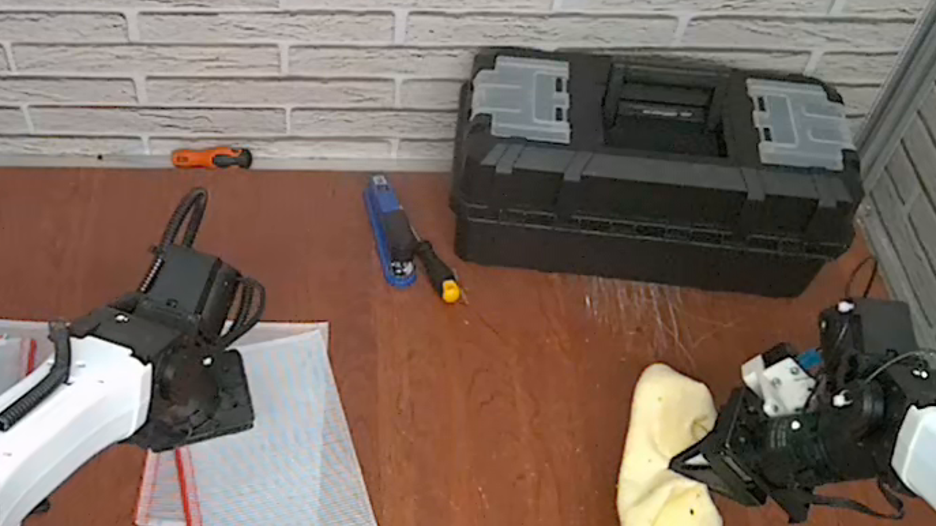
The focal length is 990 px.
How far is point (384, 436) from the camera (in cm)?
99.8
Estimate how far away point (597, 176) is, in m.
0.995
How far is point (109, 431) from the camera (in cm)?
62.0
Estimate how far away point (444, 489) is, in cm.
95.8
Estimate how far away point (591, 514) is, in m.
0.949
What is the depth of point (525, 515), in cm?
94.5
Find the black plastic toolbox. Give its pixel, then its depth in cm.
(706, 184), 98.7 cm
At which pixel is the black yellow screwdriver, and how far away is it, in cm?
(447, 288), 108.5 cm
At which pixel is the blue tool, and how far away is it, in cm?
(398, 250), 109.1 cm
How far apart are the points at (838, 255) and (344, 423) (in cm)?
54.3
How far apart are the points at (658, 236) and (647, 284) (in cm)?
11.0
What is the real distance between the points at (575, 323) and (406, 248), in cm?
20.4
